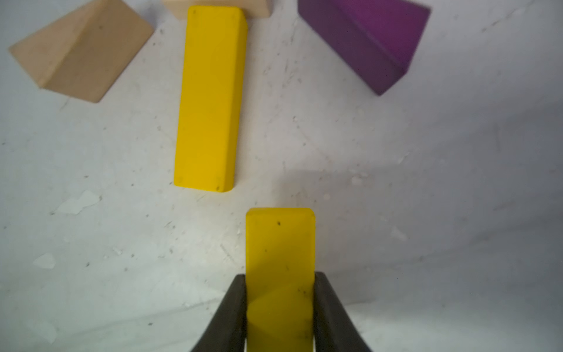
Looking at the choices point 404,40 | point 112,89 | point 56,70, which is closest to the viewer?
point 404,40

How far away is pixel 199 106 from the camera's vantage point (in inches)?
4.32

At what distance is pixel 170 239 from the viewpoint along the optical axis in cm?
12.6

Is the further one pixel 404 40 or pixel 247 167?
pixel 247 167

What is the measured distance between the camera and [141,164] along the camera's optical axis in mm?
127

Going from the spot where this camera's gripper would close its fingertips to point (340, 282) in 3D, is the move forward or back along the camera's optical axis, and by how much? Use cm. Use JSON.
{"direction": "forward", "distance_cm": 2.2}

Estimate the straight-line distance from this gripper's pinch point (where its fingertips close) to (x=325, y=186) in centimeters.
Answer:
5.6

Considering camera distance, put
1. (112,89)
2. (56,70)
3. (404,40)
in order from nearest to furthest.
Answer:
(404,40)
(56,70)
(112,89)

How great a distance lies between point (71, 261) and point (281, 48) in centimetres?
19.3

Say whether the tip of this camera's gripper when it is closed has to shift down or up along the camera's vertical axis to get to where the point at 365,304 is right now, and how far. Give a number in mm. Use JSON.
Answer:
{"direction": "down", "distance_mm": 23}

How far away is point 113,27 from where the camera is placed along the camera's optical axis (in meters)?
0.106

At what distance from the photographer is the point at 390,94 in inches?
4.37

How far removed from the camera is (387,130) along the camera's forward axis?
11.2cm

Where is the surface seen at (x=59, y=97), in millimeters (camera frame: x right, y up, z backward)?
(-150, 48, -135)

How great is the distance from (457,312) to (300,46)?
6.61 inches

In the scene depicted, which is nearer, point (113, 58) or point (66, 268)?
point (113, 58)

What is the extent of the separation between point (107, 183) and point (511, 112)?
0.242 metres

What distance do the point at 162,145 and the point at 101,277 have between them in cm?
9.4

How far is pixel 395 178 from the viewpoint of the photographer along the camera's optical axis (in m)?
0.113

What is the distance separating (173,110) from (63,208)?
0.102m

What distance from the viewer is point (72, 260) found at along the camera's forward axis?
136 mm

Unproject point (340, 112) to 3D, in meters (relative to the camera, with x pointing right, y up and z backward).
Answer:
(0.036, 0.033, -0.115)

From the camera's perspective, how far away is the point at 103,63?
0.374 ft

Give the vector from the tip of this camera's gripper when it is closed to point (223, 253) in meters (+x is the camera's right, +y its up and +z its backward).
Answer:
(-0.035, 0.004, -0.028)

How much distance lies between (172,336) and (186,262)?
0.157 feet

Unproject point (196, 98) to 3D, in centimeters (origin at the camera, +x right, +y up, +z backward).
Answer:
(-4.6, 3.9, -11.0)
